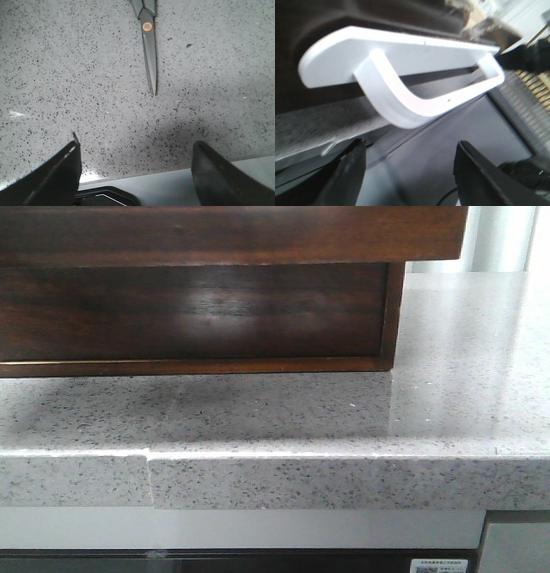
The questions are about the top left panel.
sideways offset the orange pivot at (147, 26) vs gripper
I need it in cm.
1.2 cm to the right
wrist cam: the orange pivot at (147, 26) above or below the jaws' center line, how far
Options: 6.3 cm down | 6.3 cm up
6.3 cm up
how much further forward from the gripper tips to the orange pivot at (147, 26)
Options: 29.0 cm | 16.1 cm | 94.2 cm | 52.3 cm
16.1 cm
